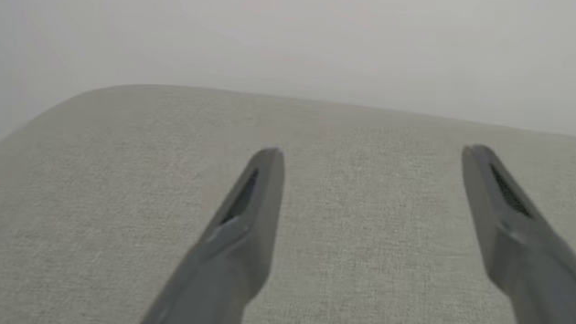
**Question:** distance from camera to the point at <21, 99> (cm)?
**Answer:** 74.2 cm.

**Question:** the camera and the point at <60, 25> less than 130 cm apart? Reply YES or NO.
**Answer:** YES.

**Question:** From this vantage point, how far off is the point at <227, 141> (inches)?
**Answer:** 16.7 in.

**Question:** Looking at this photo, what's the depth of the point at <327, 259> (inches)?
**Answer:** 11.8 in.

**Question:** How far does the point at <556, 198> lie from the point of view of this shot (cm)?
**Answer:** 34.4 cm.

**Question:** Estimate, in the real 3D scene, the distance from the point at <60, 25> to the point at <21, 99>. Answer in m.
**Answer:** 0.149 m.

